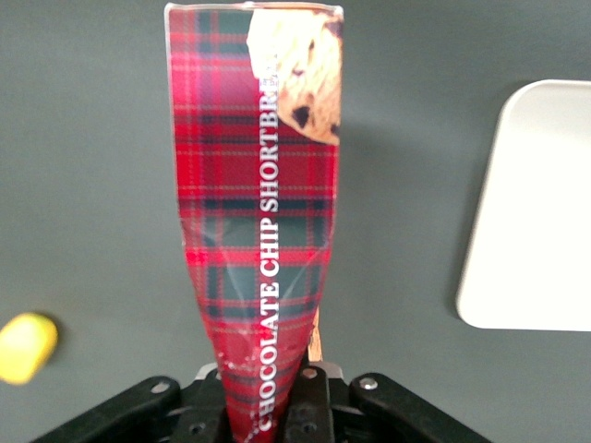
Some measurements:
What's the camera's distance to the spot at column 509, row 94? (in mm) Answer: 322
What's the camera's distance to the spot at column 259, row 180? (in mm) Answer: 78
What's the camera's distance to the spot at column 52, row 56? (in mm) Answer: 312
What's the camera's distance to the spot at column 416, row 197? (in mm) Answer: 352
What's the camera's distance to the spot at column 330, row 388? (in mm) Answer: 112
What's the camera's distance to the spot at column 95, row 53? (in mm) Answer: 311
